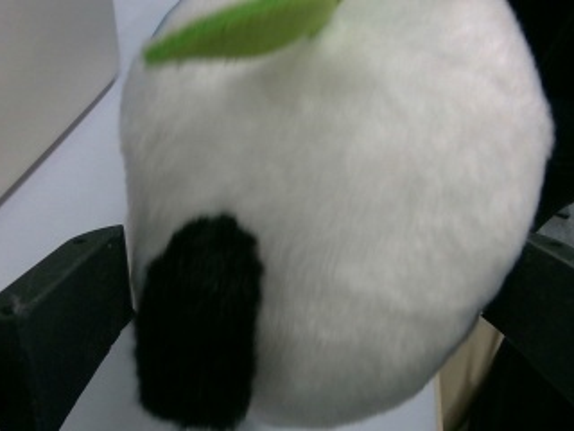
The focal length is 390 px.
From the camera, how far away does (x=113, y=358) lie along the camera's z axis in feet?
0.727

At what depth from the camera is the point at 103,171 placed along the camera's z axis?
0.294 m

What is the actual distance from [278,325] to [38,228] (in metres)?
0.239

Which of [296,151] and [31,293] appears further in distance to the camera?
[296,151]

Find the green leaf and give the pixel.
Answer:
(246,27)

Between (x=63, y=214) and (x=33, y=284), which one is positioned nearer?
(x=33, y=284)

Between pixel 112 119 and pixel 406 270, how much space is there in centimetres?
31.9

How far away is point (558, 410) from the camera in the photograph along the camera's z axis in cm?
30.2

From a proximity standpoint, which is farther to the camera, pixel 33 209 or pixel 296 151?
pixel 33 209

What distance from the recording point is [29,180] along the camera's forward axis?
0.278 metres

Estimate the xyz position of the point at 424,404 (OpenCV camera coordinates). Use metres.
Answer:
(0.085, 0.117, 0.242)

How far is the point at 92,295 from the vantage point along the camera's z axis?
7.8cm

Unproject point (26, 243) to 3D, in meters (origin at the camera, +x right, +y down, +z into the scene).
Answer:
(-0.173, 0.018, 0.250)

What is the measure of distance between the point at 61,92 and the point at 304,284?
27.9cm

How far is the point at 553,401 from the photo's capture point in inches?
12.22

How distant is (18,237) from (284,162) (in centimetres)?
24.4

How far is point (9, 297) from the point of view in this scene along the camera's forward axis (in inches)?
2.51

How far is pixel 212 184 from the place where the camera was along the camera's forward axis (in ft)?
0.288
